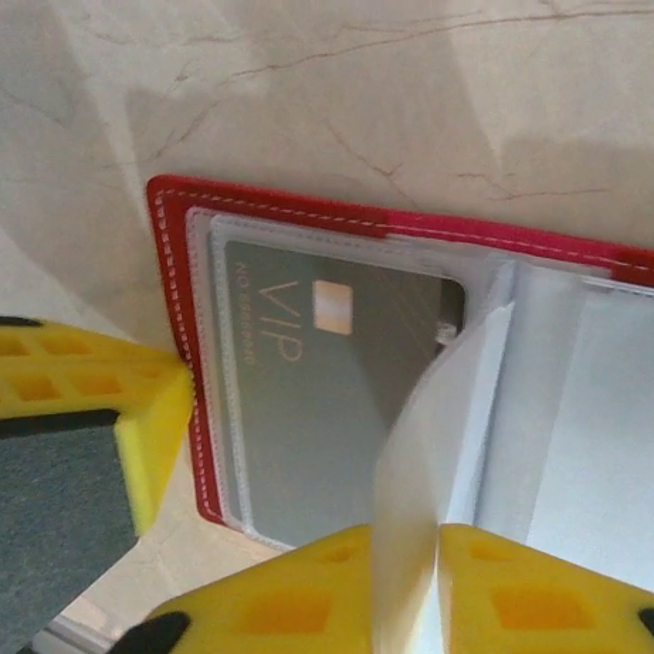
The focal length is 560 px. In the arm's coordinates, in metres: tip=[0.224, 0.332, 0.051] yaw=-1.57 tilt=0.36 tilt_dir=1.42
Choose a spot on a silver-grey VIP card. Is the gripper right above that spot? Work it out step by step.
Silver-grey VIP card: at (331, 339)
Spot straight below the gripper: (449, 474)
Offset right in the image ≈ -0.030 m
Offset up in the image ≈ 0.022 m
Image right, in the arm's axes = (cos(yaw), sin(yaw)) = (cos(-1.57), sin(-1.57)) = (0.001, -1.000)
Image up, in the arm's axes = (-sin(yaw), cos(yaw)) = (1.000, 0.001)
Move = offset right × image right + offset up × image up = -0.030 × (0.001, -1.000) + 0.022 × (1.000, 0.001) = (0.022, 0.030) m
Target = tip + move = (0.224, 0.332) + (0.022, 0.030) = (0.246, 0.362) m
Distance to move = √(0.022² + 0.030²) = 0.037 m
Lined up (within 0.02 m)? 0.037 ≥ 0.02, so no
